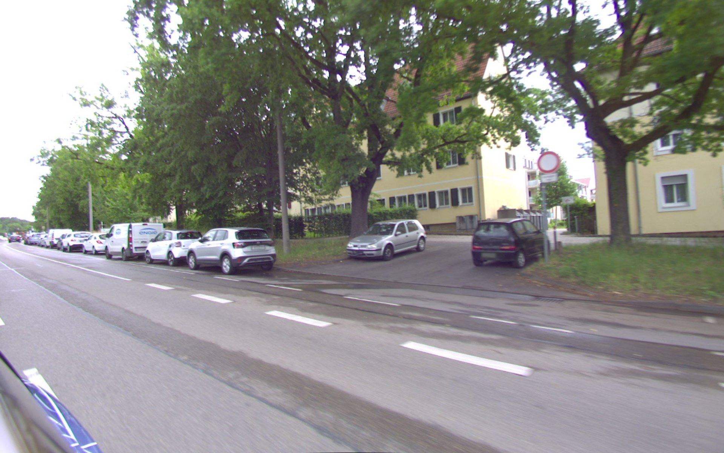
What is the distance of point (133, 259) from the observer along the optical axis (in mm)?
18939

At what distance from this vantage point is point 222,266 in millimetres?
12763

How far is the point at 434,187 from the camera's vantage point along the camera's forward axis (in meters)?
28.8

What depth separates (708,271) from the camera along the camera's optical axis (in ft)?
25.9

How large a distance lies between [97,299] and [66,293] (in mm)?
2153

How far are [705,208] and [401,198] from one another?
1845 centimetres

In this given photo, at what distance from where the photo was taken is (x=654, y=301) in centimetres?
667

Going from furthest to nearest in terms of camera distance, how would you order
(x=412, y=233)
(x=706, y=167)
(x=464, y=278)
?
(x=706, y=167) → (x=412, y=233) → (x=464, y=278)

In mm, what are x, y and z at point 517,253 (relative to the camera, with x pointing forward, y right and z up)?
(10669, 4581, -788)

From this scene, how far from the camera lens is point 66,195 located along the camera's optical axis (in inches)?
1967

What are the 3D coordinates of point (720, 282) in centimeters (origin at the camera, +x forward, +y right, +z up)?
(702, 679, -103)

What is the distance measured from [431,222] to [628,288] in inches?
854

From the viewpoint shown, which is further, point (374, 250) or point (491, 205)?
point (491, 205)

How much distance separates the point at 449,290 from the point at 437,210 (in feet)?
65.9

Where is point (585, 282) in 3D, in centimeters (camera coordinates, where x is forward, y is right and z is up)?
(807, 492, -119)

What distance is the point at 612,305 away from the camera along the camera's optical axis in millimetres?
6982

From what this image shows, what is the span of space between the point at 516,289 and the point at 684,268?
11.9 ft

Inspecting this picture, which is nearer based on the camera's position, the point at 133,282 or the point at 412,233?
the point at 133,282

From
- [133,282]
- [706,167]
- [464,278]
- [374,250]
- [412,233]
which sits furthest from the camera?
[706,167]

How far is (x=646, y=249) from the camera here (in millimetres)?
9950

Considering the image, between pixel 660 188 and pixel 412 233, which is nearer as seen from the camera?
pixel 412 233

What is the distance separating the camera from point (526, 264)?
36.4 feet

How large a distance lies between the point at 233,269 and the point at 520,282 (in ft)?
28.0
